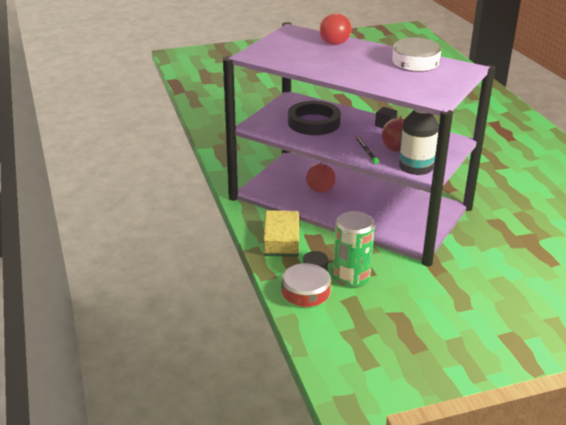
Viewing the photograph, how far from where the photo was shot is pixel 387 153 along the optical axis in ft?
4.75

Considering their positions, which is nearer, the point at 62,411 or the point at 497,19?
the point at 62,411

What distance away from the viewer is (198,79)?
2.11 metres

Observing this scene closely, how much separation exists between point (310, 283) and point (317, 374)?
179 millimetres

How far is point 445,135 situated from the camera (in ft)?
4.18

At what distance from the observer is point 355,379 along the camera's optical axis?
118.7 cm

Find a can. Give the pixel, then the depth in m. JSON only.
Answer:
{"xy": [306, 285], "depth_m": 1.319}

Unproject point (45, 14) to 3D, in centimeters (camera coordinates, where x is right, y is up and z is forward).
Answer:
(-152.4, 126.9, 501.8)

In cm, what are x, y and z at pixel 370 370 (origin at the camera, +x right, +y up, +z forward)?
(13.5, -24.3, 120.3)

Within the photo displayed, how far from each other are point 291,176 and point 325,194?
99 millimetres

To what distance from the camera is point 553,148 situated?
1792 mm

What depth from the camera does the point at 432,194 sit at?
1.34 m

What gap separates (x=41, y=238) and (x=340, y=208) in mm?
573

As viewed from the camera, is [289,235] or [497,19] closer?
[289,235]

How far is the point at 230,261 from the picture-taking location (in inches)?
111.98

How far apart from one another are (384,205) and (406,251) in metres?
0.16

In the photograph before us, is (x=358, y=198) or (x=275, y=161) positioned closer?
(x=358, y=198)

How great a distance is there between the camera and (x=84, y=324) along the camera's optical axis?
8.398 ft
